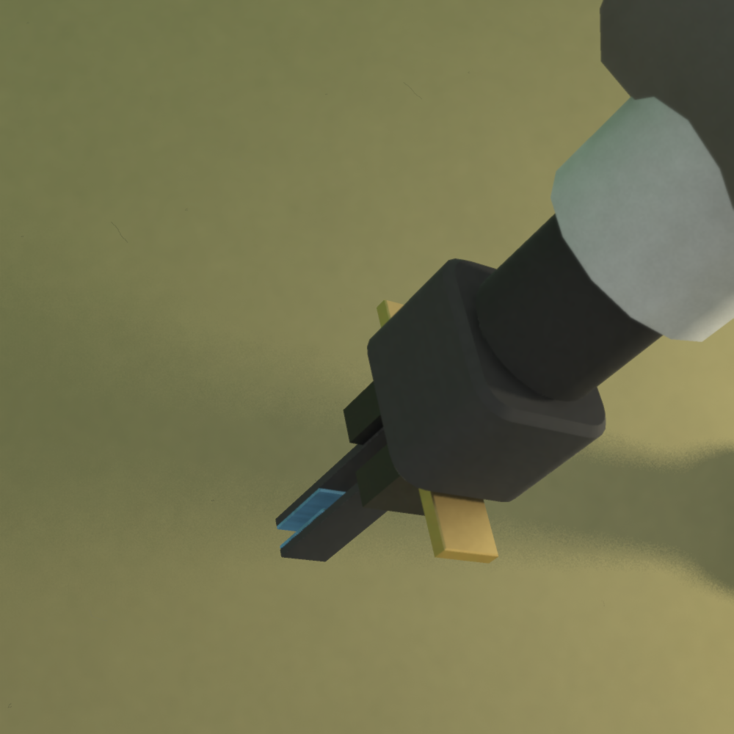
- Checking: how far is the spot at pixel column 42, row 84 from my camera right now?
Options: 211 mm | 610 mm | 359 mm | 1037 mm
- 1037 mm
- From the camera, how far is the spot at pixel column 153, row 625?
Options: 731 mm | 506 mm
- 731 mm
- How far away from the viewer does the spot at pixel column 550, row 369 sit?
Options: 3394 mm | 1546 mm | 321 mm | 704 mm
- 321 mm
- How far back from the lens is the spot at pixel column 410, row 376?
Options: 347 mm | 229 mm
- 347 mm
